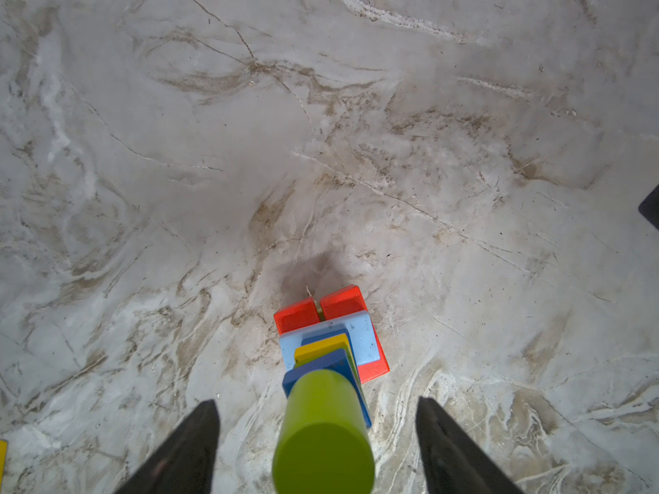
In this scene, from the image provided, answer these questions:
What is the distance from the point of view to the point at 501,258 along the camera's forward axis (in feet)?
0.810

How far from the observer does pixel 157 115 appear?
0.246m

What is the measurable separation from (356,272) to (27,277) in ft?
0.928

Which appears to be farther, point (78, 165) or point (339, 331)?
point (78, 165)

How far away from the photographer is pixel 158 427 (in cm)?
22.4

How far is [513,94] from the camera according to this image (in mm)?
259

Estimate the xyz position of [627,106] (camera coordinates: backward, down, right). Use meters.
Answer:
(-0.263, -0.116, 0.264)

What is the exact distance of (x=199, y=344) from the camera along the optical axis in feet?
0.758

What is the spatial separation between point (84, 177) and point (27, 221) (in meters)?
0.060

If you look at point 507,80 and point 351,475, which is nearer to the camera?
point 351,475

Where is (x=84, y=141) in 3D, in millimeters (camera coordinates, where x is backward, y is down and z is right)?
(-241, -86, -215)

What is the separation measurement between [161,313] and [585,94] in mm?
413

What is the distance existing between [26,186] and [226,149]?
17.6 centimetres

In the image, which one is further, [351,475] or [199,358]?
[199,358]

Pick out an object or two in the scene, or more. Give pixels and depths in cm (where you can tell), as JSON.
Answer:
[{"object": "lime cylinder", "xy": [323, 445], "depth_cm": 7.7}, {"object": "table", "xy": [486, 214], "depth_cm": 25.0}, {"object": "wood block tower", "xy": [357, 342]}]

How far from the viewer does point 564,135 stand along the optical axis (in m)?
0.258

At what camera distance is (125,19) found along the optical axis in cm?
25.2

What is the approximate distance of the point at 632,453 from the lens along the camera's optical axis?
23.8cm
